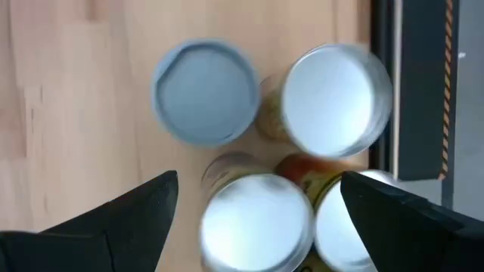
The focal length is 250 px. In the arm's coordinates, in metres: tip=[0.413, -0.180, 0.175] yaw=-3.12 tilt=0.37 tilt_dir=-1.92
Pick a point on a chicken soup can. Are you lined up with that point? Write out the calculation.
Chicken soup can: pixel (255, 233)
Where the gripper would land: (232, 154)
Offset right in the picture ≈ 0.007 m
Offset up in the picture ≈ -0.044 m
Picture right, in the arm's axes = (cos(yaw), sin(yaw)) = (cos(-3.12), sin(-3.12)) = (-1.000, -0.022)
Picture up, in the arm's axes = (-sin(yaw), cos(yaw)) = (0.022, -1.000)
Move = offset right · picture right + offset up · picture up = 0.007 · (-1.000, -0.022) + (-0.044) · (0.022, -1.000) = (-0.008, 0.044) m
Goal = tip + move = (0.413, -0.180) + (-0.008, 0.044) = (0.405, -0.136) m
Length of the move = √((-0.008)² + 0.044²) = 0.045 m
Lined up (within 0.02 m)? 0.045 ≥ 0.02, so no
